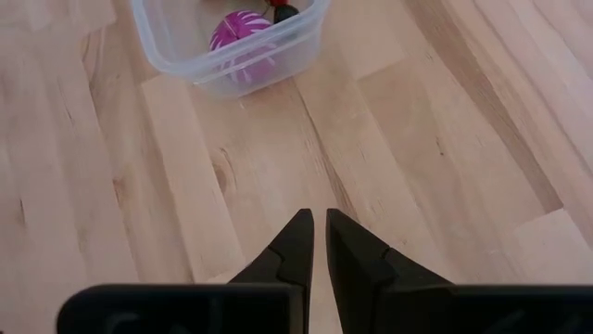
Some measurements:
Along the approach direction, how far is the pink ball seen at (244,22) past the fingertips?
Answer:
153 mm
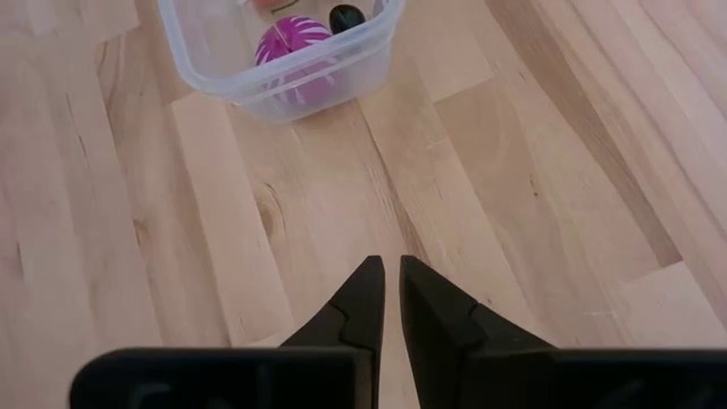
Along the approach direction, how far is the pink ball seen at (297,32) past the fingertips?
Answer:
153 mm
